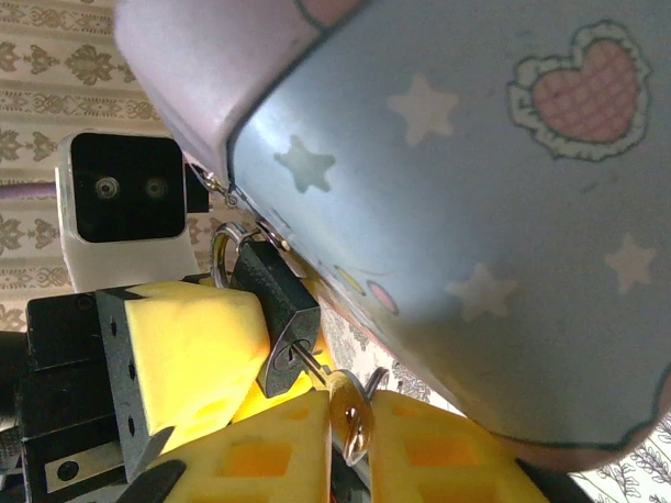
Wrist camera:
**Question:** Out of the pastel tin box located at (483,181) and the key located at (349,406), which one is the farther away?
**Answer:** the key

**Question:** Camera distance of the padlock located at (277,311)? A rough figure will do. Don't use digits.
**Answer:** ten centimetres

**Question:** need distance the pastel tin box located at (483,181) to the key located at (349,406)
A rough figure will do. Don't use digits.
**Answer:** six centimetres

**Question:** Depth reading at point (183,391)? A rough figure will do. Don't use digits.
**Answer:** ten centimetres

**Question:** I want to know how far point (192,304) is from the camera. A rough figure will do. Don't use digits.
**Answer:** eleven centimetres

